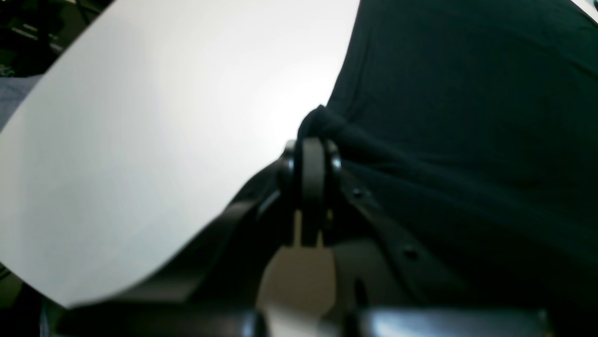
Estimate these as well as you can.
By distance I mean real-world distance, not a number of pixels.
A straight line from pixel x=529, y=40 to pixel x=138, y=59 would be 43.2 centimeters long.
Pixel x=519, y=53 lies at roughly 27.1 centimeters from the camera.
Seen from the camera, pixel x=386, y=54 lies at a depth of 27.3 centimeters.
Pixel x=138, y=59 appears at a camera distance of 27.2 centimeters.
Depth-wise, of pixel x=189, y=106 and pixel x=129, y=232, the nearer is pixel x=129, y=232.
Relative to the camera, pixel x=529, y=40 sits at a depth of 28.0 centimeters.
